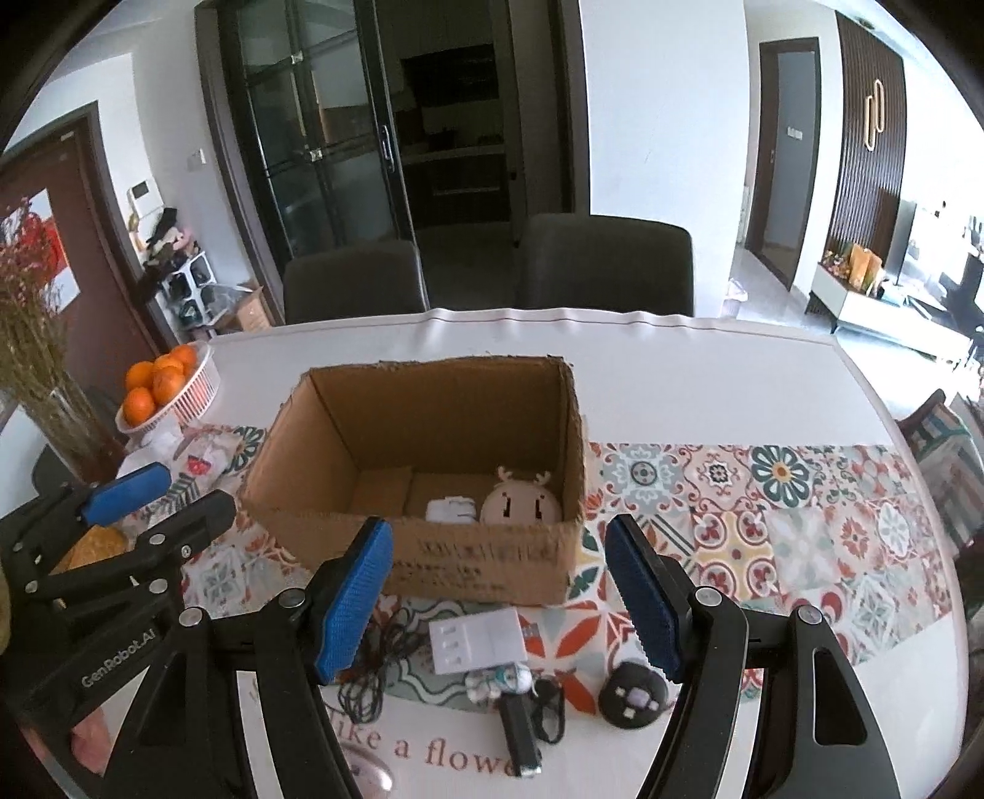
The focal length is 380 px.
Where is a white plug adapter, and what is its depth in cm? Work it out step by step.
Location: (451, 509)
Opposite edges: (426, 510), (475, 510)
Size in the image = 475 - 426 = 49 px
Real size ~ 4.4 cm
Distance = focal length * real size / size in the image = 380 * 4.4 / 49 = 34.1 cm
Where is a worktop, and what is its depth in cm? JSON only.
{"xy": [678, 362], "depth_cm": 51.0}
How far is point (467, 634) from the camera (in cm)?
27.5
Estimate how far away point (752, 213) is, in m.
2.492
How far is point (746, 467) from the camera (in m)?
0.372
